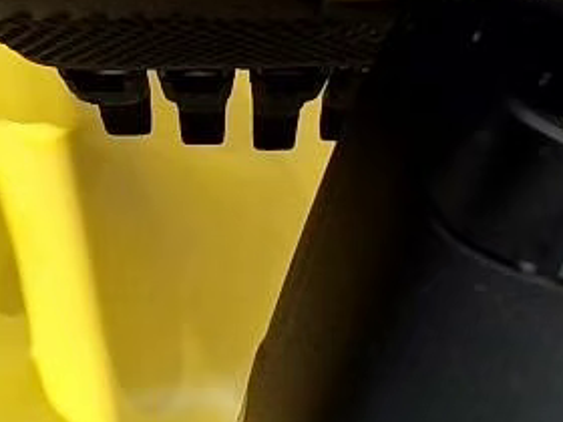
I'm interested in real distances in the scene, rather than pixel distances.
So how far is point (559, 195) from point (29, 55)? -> 2.7 inches
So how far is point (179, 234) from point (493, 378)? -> 6.5 inches
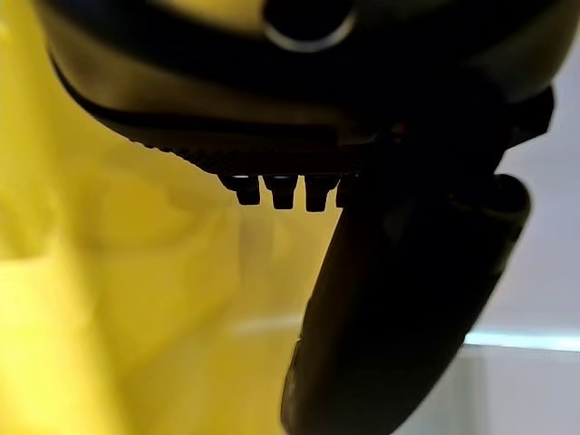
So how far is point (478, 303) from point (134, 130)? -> 3.4 inches
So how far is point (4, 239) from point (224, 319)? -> 4.7 inches
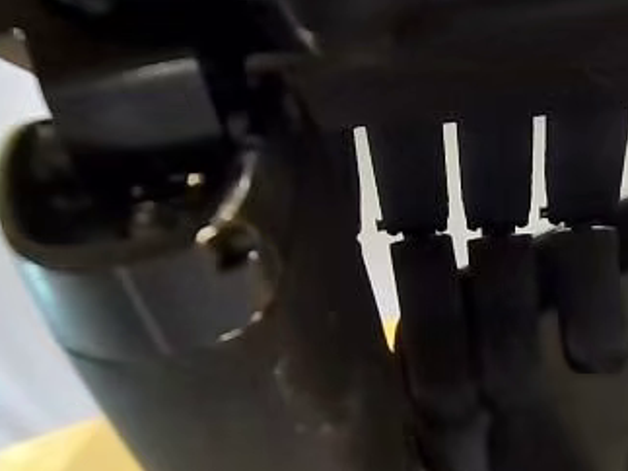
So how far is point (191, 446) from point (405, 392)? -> 1.4 inches
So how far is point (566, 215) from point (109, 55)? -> 3.1 inches
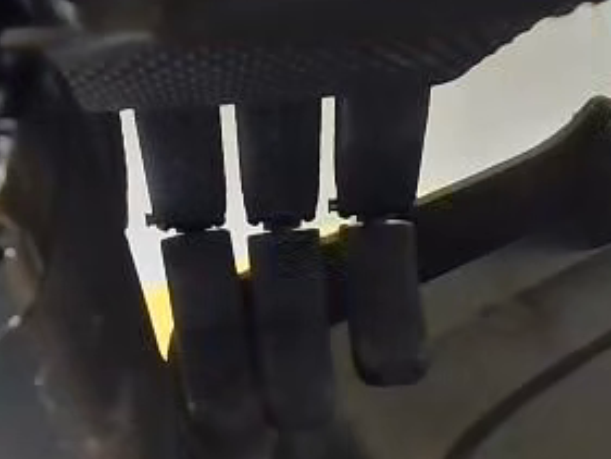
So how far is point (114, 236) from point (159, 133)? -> 1.7 inches
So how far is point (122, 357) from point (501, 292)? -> 5.1 inches
